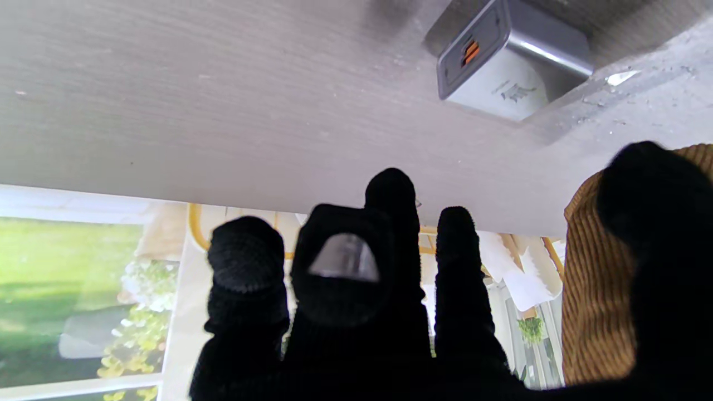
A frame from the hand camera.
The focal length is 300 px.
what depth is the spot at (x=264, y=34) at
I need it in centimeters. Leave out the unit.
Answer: 14.5
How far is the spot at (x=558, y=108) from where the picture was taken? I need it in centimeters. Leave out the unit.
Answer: 21.1
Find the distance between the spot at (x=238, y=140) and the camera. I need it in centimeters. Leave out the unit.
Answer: 24.0
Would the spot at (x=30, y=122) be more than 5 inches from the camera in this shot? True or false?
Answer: true
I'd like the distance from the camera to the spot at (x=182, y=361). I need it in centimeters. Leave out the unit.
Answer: 35.5
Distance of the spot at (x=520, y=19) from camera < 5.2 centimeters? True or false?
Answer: false
